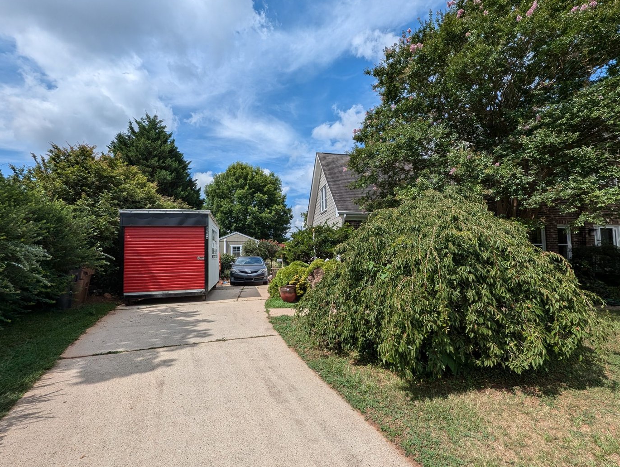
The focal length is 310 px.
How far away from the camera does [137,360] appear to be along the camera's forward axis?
4333mm

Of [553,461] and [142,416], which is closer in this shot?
[553,461]

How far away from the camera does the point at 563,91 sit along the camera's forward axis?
22.7ft

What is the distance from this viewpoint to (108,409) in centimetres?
299

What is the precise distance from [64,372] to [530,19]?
407 inches

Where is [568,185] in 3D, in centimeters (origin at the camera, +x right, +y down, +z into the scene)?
(539, -101, 625)

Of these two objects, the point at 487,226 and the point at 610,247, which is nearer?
the point at 487,226

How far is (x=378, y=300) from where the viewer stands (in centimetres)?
338

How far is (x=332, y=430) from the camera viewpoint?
2.58 metres

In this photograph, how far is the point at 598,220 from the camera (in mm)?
6079

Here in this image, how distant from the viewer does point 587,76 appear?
7.00 metres

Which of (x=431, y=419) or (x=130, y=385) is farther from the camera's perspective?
(x=130, y=385)

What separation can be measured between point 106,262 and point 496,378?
8962mm

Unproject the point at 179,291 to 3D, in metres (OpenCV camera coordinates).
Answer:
(-3.87, 1.75, 9.26)

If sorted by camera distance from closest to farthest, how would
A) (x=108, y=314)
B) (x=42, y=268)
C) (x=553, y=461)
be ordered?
(x=553, y=461), (x=42, y=268), (x=108, y=314)

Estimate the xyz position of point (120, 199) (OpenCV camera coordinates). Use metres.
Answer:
(-6.61, -1.20, 10.96)

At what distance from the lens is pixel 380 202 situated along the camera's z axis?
9.51 meters

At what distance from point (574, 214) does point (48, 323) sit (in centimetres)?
1588

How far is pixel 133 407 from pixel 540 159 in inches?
334

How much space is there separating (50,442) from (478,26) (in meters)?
10.1

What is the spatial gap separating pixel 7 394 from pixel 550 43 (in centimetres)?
1059

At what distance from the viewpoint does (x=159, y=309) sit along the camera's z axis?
8.22 meters

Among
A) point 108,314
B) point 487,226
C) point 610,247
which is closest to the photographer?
point 487,226
